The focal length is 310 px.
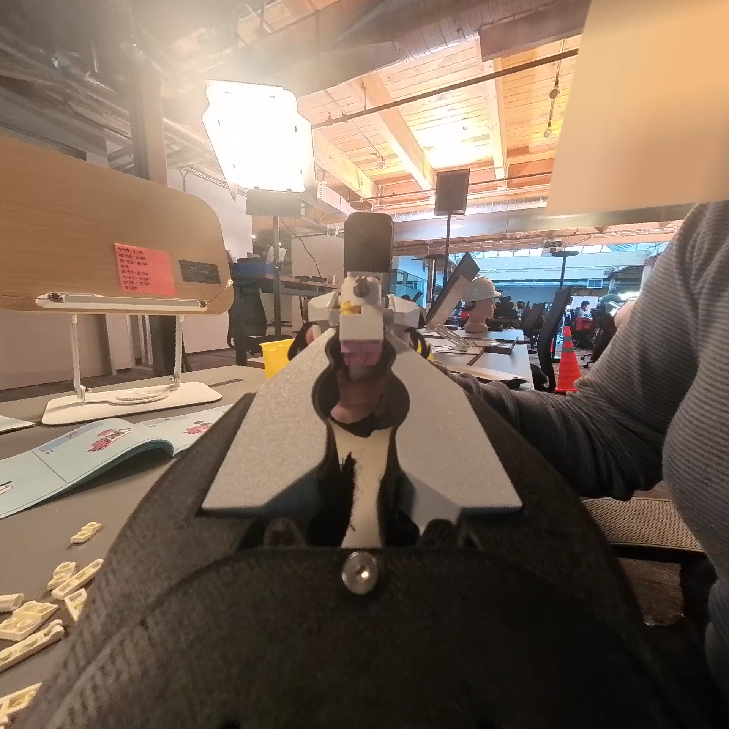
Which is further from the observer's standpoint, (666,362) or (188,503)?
(666,362)

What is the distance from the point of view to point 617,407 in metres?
0.314

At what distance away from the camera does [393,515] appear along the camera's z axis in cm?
24.8

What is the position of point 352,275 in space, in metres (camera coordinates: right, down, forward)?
(-0.011, -0.083, 0.284)

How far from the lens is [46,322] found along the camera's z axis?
3058mm

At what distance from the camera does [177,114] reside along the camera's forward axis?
117.18 inches

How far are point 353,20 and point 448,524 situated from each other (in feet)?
9.831

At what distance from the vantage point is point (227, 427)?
82mm

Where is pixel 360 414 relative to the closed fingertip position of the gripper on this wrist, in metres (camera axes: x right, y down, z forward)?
(-0.004, 0.057, 0.107)

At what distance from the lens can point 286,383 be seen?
9.9 cm

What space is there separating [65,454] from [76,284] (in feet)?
0.869

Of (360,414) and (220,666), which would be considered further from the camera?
(360,414)

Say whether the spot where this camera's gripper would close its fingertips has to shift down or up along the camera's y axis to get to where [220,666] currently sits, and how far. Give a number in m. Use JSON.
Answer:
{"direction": "down", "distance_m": 0.055}

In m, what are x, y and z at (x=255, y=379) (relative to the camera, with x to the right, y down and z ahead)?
(-0.252, 0.035, 0.705)

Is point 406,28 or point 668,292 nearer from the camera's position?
point 668,292

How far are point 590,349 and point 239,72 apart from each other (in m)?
5.630

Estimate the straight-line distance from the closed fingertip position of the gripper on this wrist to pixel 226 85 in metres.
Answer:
0.888

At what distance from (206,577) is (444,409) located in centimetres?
6.7

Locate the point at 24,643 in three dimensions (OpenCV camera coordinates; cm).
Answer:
(-15.8, 12.9, 14.2)

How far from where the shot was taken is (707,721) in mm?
182

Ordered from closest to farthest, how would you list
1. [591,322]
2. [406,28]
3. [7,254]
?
[7,254], [406,28], [591,322]

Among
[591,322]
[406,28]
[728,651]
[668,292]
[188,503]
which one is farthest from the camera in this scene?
[591,322]

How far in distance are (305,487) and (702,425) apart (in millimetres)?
257

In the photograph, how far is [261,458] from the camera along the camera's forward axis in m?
0.074

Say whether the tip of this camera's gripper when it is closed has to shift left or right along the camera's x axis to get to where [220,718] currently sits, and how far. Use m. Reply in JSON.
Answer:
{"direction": "left", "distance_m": 0.018}

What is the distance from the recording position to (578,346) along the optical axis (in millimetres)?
4953

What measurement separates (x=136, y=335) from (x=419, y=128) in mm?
4819
